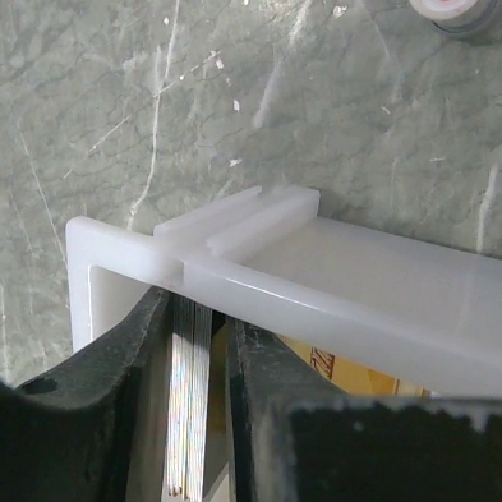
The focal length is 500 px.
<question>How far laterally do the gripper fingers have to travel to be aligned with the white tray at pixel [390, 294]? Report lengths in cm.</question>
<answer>Right by 3.9cm.</answer>
